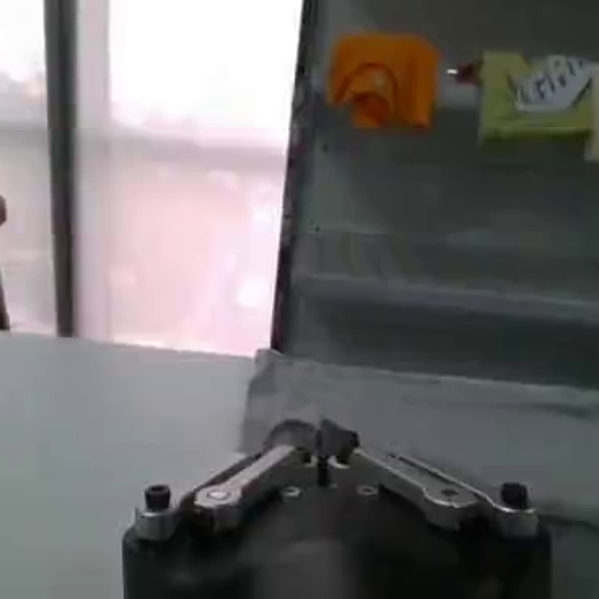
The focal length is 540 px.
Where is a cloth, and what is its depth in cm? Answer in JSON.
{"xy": [384, 65], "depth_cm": 89.0}
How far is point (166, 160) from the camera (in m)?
1.553
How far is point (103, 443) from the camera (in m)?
0.356
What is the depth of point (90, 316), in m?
1.728
